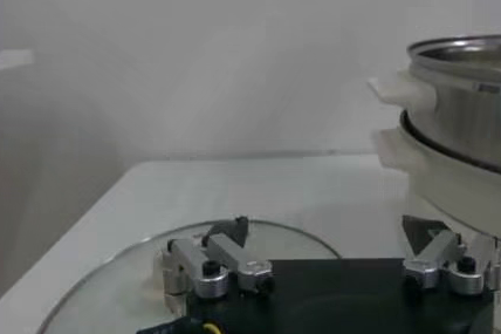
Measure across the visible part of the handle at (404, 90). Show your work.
True size ≈ 5.3 cm
Edges: (371, 90), (434, 90)
Size in the image = 434 - 371 = 63 px
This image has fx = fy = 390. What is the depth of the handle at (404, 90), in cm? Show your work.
Distance = focal length · true size / size in the image = 390 · 5.3 / 63 = 32.8 cm
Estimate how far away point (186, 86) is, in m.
0.665
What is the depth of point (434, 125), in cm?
31.8
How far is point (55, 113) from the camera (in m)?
0.678
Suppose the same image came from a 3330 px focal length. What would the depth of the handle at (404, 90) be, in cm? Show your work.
Distance = focal length · true size / size in the image = 3330 · 5.3 / 63 = 280.1 cm
